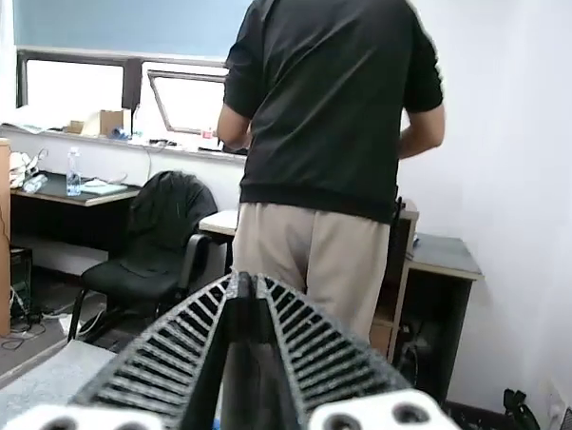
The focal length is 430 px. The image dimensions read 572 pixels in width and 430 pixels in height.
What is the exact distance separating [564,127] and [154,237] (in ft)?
5.832

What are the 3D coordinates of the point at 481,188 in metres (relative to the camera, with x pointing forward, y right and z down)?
(1.749, 0.771, -0.104)

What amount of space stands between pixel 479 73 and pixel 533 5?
29.0 centimetres

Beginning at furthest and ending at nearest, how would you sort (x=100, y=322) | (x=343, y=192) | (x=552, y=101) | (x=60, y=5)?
1. (x=60, y=5)
2. (x=100, y=322)
3. (x=552, y=101)
4. (x=343, y=192)

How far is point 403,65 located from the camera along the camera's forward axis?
88.2 cm

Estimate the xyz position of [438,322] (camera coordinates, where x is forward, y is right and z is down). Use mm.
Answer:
(1672, 574, 406)

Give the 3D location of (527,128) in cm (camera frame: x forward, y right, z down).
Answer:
(165.8, 90.5, -32.3)

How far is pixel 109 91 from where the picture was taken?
252.9cm

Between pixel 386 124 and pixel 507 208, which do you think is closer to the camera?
pixel 386 124

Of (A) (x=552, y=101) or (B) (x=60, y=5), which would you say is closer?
(A) (x=552, y=101)

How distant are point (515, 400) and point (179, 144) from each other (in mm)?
1922

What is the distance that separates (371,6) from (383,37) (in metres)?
0.065

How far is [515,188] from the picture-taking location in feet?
5.568

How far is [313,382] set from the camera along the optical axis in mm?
84

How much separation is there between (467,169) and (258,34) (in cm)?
116.9

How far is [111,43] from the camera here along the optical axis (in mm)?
2361

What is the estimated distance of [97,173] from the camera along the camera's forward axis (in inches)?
97.77

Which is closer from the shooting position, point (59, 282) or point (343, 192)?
point (343, 192)

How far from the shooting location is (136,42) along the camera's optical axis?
2.303m

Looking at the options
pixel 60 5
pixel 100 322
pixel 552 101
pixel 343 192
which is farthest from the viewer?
pixel 60 5

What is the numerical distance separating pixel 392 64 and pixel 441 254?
3.042ft

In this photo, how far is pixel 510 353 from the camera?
1759 millimetres

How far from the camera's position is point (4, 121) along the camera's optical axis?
99.52 inches
